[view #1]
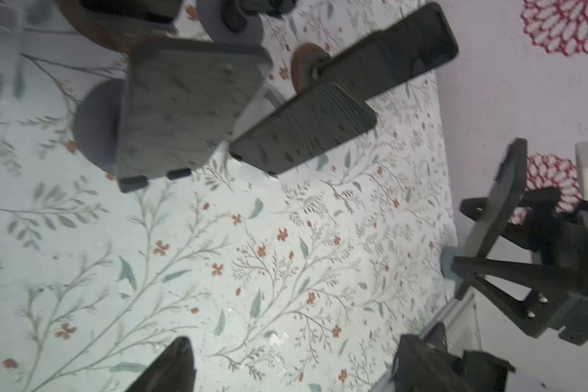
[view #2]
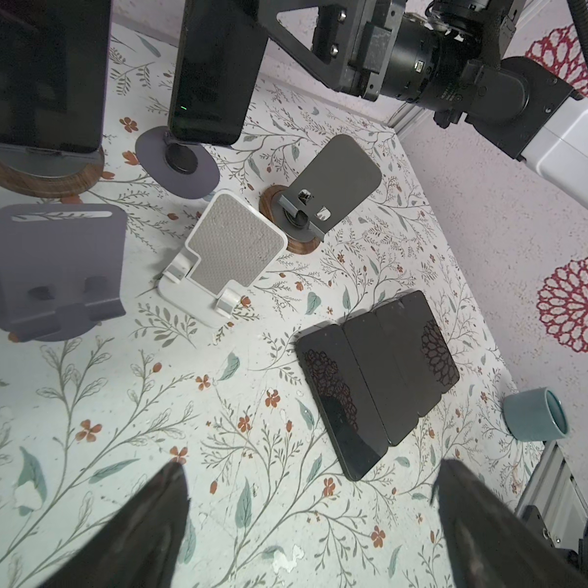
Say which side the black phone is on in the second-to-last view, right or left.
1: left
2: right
2

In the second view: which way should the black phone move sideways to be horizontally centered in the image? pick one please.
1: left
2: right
2

